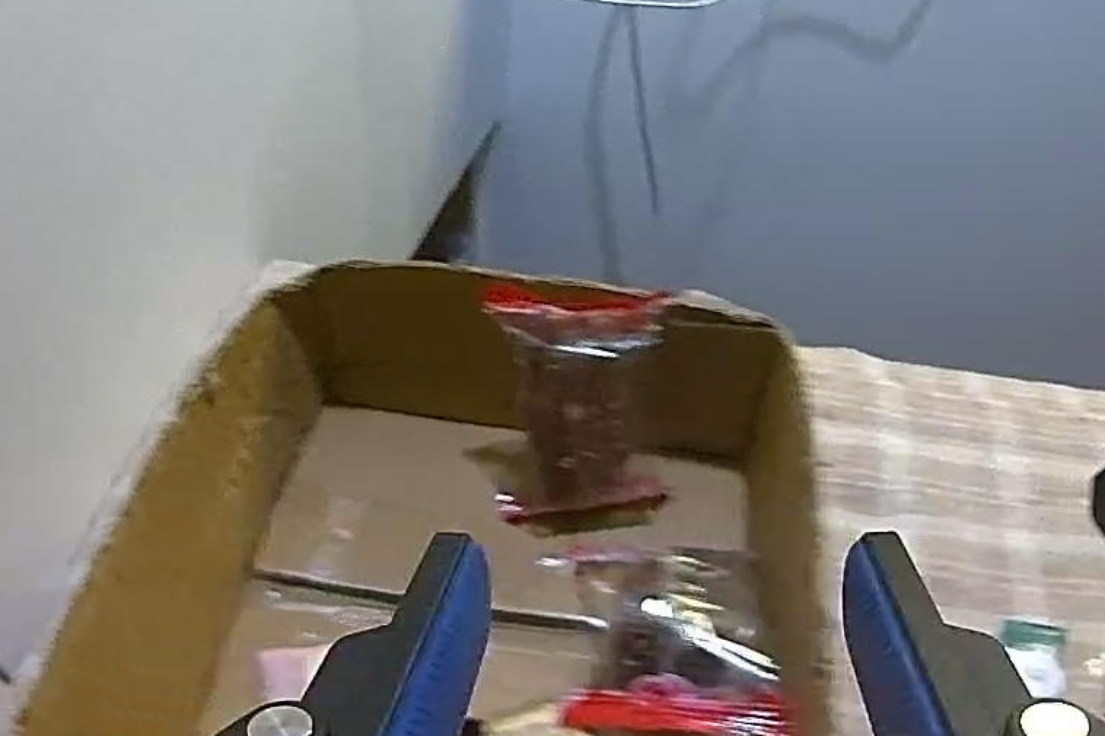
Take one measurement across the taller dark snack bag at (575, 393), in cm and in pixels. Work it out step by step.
Physical span ~ 6.6 cm
Opposite edges: (575, 302), (575, 515)
Span in the image = 515 - 302 = 213 px
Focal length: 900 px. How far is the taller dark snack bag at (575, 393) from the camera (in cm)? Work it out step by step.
Distance = focal length * physical span / span in the image = 900 * 6.6 / 213 = 27.9 cm
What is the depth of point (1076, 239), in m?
0.761
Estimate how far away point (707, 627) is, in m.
0.209
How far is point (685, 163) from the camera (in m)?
0.775
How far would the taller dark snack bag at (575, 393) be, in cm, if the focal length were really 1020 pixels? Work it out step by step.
Distance = focal length * physical span / span in the image = 1020 * 6.6 / 213 = 31.6 cm
